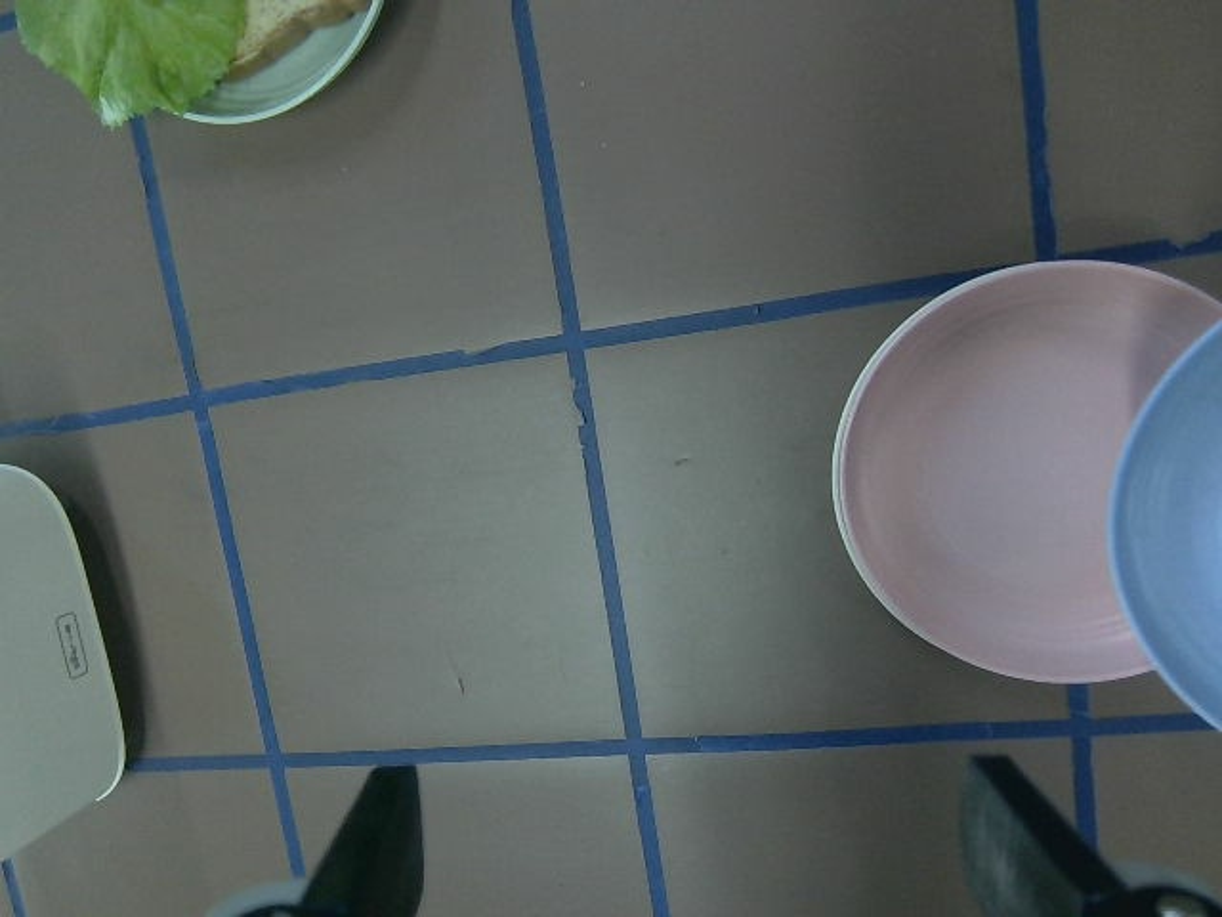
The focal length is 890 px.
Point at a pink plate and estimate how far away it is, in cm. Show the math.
Position in the image: (986, 421)
Edge pixels: (970, 661), (1052, 264)
Size in pixels = √((1052 - 970)² + (661 - 264)²) = 405 px
True size ≈ 19.8 cm
Distance = focal length · true size / size in pixels = 890 · 19.8 / 405 = 43.5 cm
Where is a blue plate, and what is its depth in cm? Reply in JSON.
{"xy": [1165, 535], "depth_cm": 41.2}
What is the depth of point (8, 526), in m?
0.531
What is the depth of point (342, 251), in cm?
50.9
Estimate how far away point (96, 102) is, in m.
0.487
